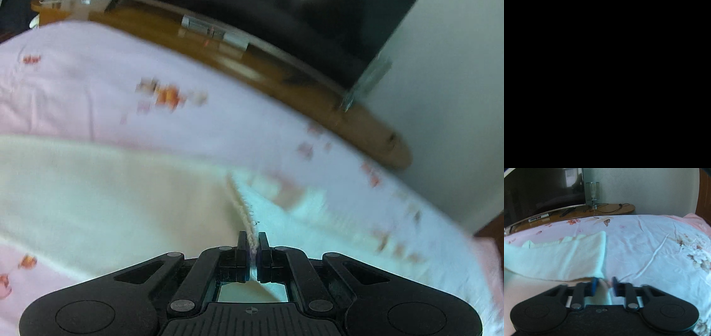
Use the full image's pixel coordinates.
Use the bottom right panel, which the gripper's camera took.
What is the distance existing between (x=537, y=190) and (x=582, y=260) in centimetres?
93.9

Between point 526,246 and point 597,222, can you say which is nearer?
point 526,246

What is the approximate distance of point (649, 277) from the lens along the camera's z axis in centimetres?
17.1

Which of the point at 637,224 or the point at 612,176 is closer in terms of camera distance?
the point at 637,224

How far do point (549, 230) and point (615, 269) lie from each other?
0.335 meters

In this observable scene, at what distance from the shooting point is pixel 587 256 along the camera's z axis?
0.671 feet

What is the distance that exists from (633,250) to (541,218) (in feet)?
3.242

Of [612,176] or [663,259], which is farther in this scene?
[612,176]

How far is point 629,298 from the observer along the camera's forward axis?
0.066m

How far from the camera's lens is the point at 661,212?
1.045m

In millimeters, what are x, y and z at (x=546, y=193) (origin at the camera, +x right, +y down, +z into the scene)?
(-538, -571, 626)

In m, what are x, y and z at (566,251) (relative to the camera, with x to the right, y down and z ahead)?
(-0.096, -0.010, 0.225)

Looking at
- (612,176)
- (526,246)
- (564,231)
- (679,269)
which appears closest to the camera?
(679,269)

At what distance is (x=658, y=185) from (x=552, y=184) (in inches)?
46.67

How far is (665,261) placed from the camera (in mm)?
201

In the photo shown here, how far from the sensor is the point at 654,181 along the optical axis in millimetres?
795

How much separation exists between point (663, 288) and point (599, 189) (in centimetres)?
107.9

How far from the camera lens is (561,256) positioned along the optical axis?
0.212 m

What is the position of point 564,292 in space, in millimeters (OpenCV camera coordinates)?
(-35, 31, 74)

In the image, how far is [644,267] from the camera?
191 millimetres

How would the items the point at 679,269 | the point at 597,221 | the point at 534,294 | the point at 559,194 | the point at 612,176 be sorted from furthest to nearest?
the point at 612,176
the point at 559,194
the point at 597,221
the point at 679,269
the point at 534,294

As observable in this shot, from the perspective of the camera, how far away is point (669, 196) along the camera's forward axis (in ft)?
2.926

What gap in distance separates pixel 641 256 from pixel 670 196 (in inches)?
52.24
